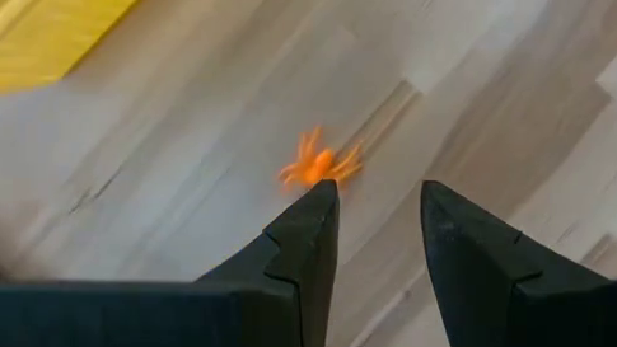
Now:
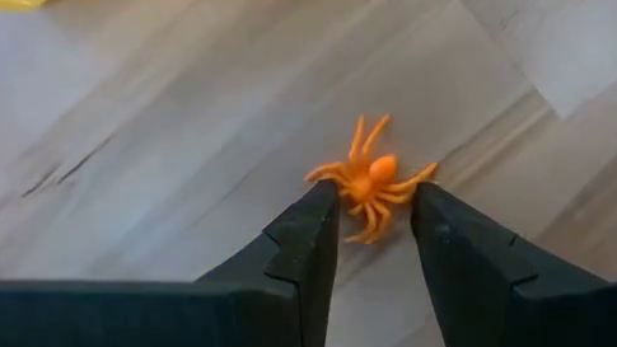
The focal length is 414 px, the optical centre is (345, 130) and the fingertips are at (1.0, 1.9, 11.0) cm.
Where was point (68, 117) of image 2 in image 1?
[93, 153]
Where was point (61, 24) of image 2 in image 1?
[82, 84]
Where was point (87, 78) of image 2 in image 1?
[102, 123]
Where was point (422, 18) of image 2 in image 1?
[325, 45]
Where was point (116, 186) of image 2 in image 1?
[134, 196]
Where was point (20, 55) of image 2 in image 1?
[52, 114]
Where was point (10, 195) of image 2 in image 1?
[60, 213]
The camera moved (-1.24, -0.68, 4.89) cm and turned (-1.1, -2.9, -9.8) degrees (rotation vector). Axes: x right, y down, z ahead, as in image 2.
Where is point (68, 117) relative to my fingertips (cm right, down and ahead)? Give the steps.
Same point in image 1: (93, 153)
Lens distortion: small
Without the rotation = (93, 153) rotated by (1.1, 2.9, 9.8) degrees = (121, 104)
Shift in x = 121 - 68 = 53 px
Pixels from centre = 121 - 345 = -224 px
Depth = (focal length * move right - pixels from centre * move ahead) / shift = (414 * (-1.24) - (-224) * 4.89) / 53 = (-513.36 - (-1095.36)) / 53 = 582 / 53 = 11.0 cm
Right of the camera: about -7.5 cm
Down from the camera: about -0.3 cm
Offset = (right, down, depth) - fingertips = (-7.5, -0.3, 11.0) - (1.0, 1.9, 11.0) = (-8.5, -2.2, 0.0) cm
Between the fingers? no
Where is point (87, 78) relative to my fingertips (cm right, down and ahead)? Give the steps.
Same point in image 1: (102, 123)
Lens distortion: small
Without the rotation = (102, 123) rotated by (1.1, 2.9, 9.8) degrees = (134, 77)
Shift in x = 134 - 87 = 47 px
Pixels from centre = 134 - 345 = -211 px
Depth = (focal length * move right - pixels from centre * move ahead) / shift = (414 * (-1.24) - (-211) * 4.89) / 47 = (-513.36 - (-1031.79)) / 47 = 518.43 / 47 = 11.0 cm
Right of the camera = (x - centre x) * depth / focal length = (87 - 345) * 11.0 / 414 = -6.9 cm
Down from the camera = (y - centre y) * depth / focal length = (78 - 130) * 11.0 / 414 = -1.4 cm
Offset = (right, down, depth) - fingertips = (-6.9, -1.4, 11.0) - (1.0, 1.9, 11.0) = (-7.9, -3.3, 0.0) cm
Between the fingers? no
